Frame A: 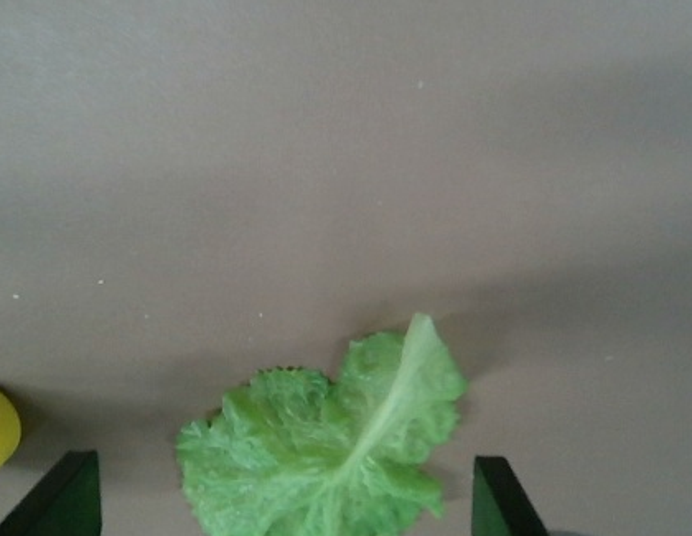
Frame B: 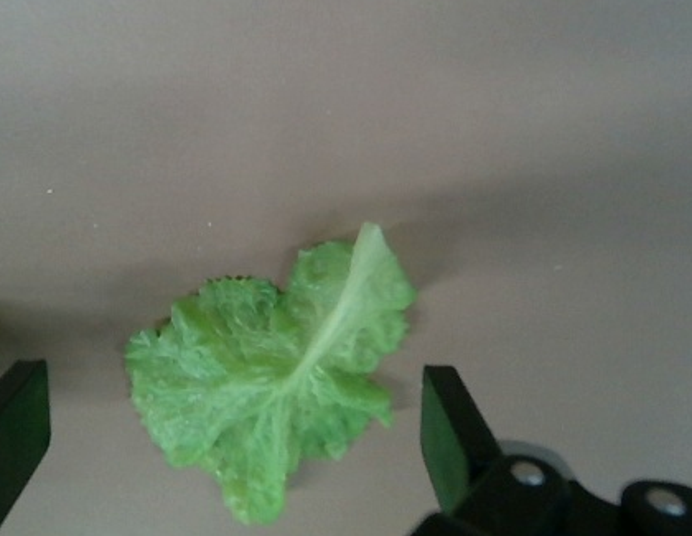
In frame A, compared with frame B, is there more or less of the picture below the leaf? Less
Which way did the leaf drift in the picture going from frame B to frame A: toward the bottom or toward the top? Toward the bottom
